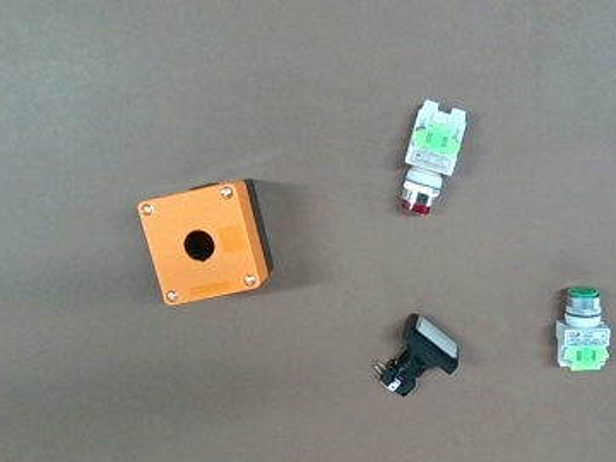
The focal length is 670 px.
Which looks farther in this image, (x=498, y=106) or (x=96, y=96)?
(x=96, y=96)

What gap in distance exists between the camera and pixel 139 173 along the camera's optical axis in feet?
1.792

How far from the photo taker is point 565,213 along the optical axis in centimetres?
50.9

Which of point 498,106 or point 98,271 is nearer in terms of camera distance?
point 498,106

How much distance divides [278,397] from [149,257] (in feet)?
0.511

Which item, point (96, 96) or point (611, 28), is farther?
point (96, 96)

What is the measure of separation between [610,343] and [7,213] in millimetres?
500

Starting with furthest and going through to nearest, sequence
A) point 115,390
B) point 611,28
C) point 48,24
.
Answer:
point 115,390
point 48,24
point 611,28

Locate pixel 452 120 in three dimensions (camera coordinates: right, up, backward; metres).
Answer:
(0.108, 0.082, -0.493)

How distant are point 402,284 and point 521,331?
0.347 ft

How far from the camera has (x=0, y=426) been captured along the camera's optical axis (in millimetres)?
592

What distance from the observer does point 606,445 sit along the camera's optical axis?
53.3 centimetres

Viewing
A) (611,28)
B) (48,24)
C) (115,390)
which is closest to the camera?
(611,28)

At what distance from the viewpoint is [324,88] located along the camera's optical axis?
519 millimetres

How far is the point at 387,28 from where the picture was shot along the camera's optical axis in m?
0.507

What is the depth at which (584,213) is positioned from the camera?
50.7 cm

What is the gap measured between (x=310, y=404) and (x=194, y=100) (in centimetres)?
26.3

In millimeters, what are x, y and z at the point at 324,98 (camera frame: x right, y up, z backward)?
(14, 101, -520)

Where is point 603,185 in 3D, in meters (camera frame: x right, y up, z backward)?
(0.233, 0.037, -0.503)

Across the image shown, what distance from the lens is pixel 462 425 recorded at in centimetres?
54.5

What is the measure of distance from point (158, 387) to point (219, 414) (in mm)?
56

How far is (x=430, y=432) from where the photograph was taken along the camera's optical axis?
549mm

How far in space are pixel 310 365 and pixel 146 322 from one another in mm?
139
